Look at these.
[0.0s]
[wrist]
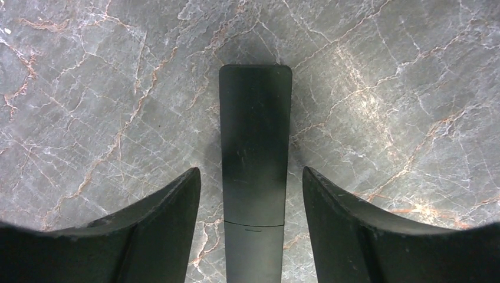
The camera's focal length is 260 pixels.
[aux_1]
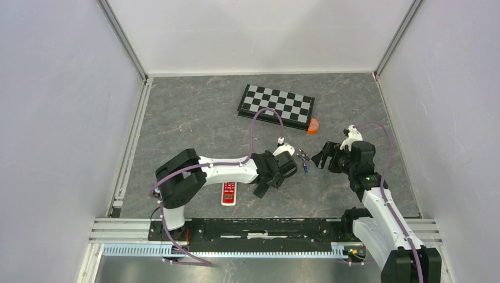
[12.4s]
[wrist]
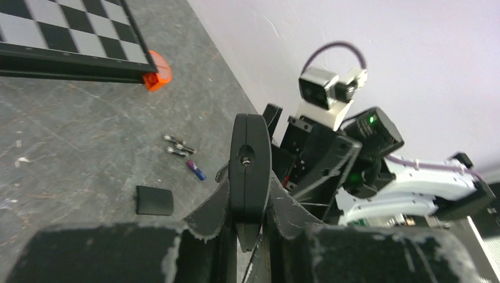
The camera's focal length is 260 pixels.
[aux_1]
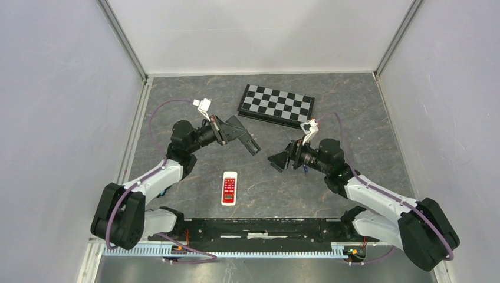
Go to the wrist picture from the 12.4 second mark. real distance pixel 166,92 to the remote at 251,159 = 17.1 in.
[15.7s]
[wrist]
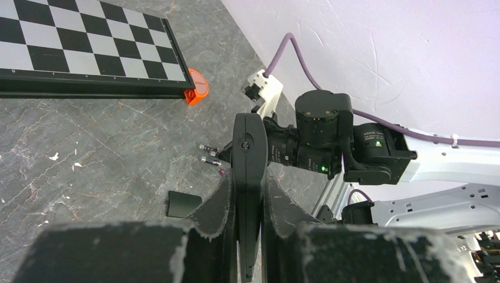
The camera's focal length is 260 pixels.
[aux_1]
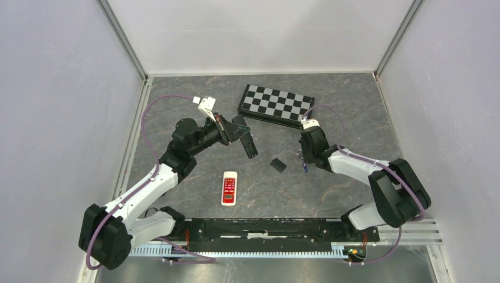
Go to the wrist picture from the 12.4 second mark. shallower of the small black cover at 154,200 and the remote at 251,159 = The remote.
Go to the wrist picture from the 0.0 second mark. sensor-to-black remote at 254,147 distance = 5.5 in.
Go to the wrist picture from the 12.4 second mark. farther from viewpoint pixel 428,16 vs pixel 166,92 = Pixel 428,16.
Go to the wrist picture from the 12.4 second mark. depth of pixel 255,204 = 3.3 in.
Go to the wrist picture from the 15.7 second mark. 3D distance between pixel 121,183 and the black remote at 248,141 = 11.9 in.
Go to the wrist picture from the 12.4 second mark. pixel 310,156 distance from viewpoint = 11.9 in.
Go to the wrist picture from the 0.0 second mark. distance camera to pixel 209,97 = 5.8 in.
